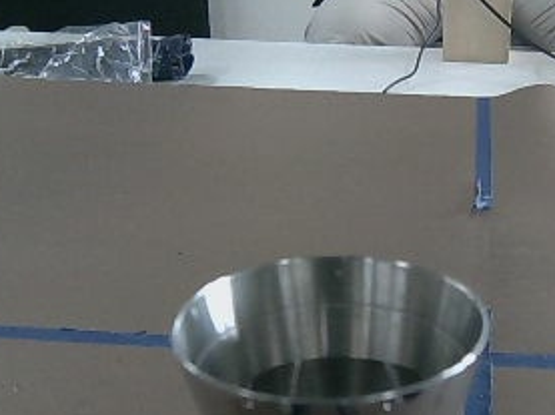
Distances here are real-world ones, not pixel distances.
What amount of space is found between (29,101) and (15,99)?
14 millimetres

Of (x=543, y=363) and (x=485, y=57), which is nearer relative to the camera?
(x=543, y=363)

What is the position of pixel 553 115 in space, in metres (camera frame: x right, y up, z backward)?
(0.202, 0.068, -0.666)

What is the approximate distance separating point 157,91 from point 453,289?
2.039ft

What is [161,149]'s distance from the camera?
612 millimetres

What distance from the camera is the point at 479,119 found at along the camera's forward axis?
66.1 cm

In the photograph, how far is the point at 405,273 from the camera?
15.4 centimetres

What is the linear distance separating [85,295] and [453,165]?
25.0 centimetres

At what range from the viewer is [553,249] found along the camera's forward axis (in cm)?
44.3

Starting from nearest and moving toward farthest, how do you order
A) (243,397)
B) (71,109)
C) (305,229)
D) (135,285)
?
1. (243,397)
2. (135,285)
3. (305,229)
4. (71,109)

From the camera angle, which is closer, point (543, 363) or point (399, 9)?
point (543, 363)

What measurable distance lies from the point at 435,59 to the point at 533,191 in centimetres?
83.2

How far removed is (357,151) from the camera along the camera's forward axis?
0.598 m

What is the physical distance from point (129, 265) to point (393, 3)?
1.134m

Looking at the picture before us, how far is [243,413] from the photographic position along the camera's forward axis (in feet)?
0.409

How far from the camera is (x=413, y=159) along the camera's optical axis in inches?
22.90

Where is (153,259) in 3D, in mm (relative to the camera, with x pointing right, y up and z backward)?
(-57, -25, -452)

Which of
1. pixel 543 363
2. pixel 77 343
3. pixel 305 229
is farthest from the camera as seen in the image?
pixel 305 229

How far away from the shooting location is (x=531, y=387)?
330mm

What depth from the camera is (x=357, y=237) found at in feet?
1.536

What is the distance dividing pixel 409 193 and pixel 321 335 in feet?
1.224

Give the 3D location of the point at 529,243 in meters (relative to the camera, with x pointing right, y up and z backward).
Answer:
(0.125, -0.018, -0.452)
